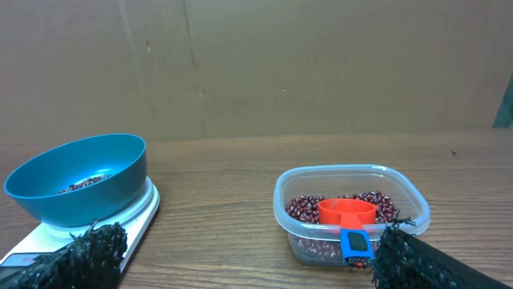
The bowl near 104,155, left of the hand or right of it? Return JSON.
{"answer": "left"}
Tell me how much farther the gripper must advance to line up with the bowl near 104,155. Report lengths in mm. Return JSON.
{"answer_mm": 308}
